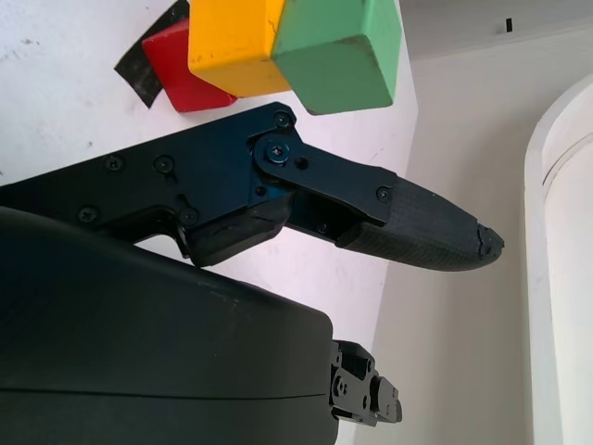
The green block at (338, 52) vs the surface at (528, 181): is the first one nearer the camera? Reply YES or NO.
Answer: YES
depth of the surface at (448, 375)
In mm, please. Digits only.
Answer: 638
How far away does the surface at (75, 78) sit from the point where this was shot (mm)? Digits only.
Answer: 186
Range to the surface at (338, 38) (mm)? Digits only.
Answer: 150
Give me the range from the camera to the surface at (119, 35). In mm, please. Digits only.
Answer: 207
